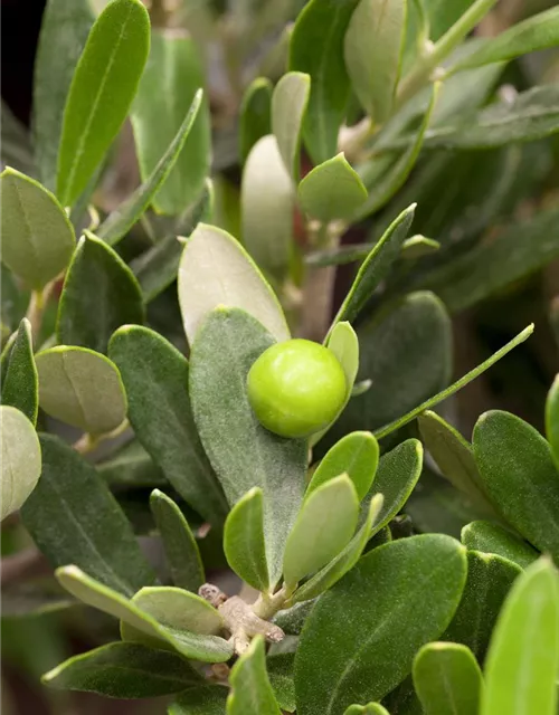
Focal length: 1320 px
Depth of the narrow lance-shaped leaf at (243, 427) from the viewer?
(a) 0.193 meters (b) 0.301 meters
(a) 0.193 meters
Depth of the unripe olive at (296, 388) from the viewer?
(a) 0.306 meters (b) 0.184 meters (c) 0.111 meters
(b) 0.184 meters
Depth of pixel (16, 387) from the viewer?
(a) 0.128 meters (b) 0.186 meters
(b) 0.186 meters
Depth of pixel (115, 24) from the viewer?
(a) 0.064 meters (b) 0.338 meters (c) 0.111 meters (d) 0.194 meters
(d) 0.194 meters
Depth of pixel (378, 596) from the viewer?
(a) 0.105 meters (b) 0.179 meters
(b) 0.179 meters
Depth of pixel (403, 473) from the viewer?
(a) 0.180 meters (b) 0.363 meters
(a) 0.180 meters
